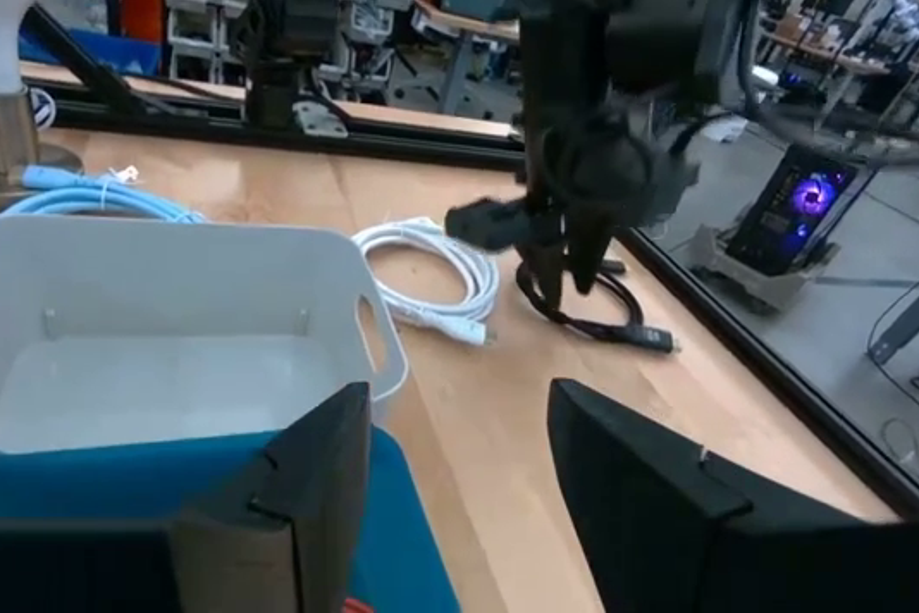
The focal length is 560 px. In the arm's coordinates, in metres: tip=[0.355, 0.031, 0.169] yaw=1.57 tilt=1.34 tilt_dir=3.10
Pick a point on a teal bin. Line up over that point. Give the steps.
Teal bin: pixel (128, 481)
Going straight down, the gripper lands: below the picture
Offset right in the picture ≈ -0.097 m
Offset up in the picture ≈ 0.059 m
Picture right, in the arm's axes = (cos(yaw), sin(yaw)) = (cos(1.57), sin(1.57)) = (0.001, 1.000)
Picture up, in the arm's axes = (-sin(yaw), cos(yaw)) = (-1.000, 0.001)
Move = offset right × picture right + offset up × picture up = -0.097 × (0.001, 1.000) + 0.059 × (-1.000, 0.001) = (-0.059, -0.097) m
Target = tip + move = (0.355, 0.031) + (-0.059, -0.097) = (0.296, -0.066) m
Distance to move = √((-0.059)² + (-0.097)²) = 0.114 m
Already lined up (within 0.02 m)? 0.114 ≥ 0.02, so no
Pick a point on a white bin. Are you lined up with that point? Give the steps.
White bin: pixel (150, 329)
Going straight down, the gripper lands: below the picture
Offset right in the picture ≈ -0.140 m
Offset up in the picture ≈ 0.192 m
Picture right, in the arm's axes = (cos(yaw), sin(yaw)) = (cos(1.57), sin(1.57)) = (0.001, 1.000)
Picture up, in the arm's axes = (-sin(yaw), cos(yaw)) = (-1.000, 0.001)
Move = offset right × picture right + offset up × picture up = -0.140 × (0.001, 1.000) + 0.192 × (-1.000, 0.001) = (-0.192, -0.140) m
Target = tip + move = (0.355, 0.031) + (-0.192, -0.140) = (0.163, -0.109) m
Distance to move = √((-0.192)² + (-0.140)²) = 0.238 m
Lined up (within 0.02 m)? 0.238 ≥ 0.02, so no
